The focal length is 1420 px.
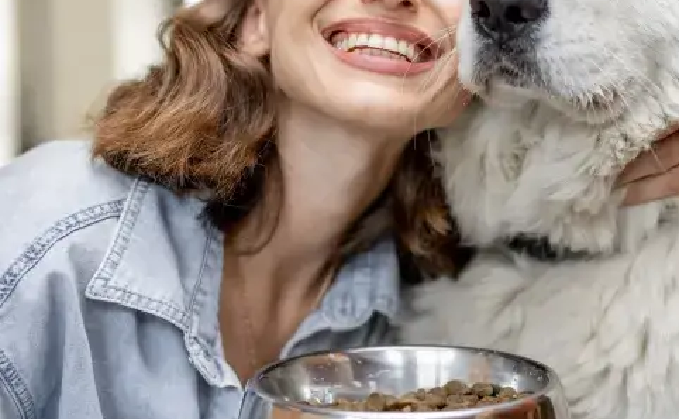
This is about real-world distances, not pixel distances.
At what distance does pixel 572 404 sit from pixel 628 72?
35 centimetres

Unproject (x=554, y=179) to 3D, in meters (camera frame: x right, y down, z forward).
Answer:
(0.23, -0.03, 1.53)

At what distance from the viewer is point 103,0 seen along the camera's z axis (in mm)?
5950

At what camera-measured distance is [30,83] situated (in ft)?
19.5

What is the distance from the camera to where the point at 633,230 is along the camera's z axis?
1532 millimetres

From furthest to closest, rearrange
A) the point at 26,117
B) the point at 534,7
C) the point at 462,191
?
the point at 26,117 > the point at 462,191 > the point at 534,7

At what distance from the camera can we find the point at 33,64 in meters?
5.95

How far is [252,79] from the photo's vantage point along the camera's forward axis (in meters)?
1.71

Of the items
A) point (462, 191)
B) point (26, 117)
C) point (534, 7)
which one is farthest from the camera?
point (26, 117)

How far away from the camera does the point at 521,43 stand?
4.62ft

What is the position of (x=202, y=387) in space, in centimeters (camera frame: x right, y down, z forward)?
(-15, 20, 161)

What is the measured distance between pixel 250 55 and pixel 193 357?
1.29ft

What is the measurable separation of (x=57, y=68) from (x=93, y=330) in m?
4.60

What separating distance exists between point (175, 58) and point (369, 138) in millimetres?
283

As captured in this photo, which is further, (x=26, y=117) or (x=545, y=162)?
(x=26, y=117)

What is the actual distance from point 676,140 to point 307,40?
0.41 metres

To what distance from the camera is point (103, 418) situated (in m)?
1.52

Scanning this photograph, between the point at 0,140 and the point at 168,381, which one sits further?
the point at 0,140

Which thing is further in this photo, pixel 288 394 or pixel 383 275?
pixel 383 275

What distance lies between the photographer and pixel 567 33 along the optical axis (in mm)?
1402

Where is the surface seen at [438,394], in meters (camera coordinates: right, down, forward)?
(0.09, 0.17, 1.33)

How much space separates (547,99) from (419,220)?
0.32 m

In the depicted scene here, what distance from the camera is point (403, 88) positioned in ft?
4.97
